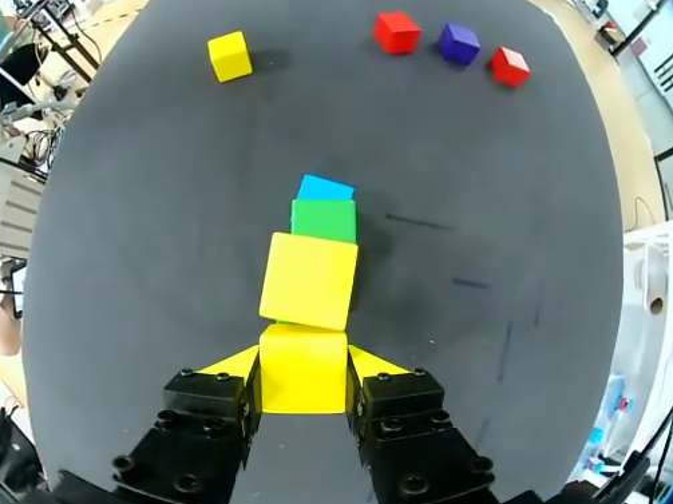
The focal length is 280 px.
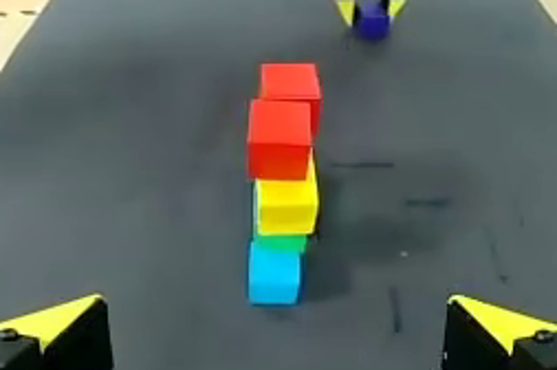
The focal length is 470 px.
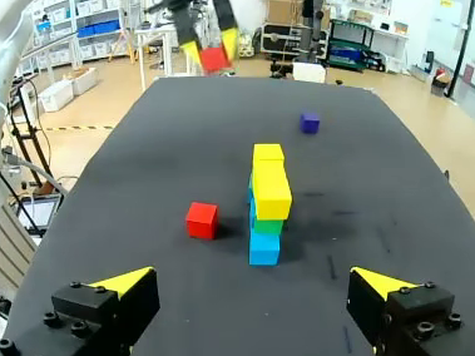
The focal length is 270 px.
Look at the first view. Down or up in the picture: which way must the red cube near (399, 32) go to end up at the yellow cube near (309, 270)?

Down

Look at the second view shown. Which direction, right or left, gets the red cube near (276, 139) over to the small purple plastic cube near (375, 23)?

Right

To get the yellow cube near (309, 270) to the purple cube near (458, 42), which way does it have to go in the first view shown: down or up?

Up

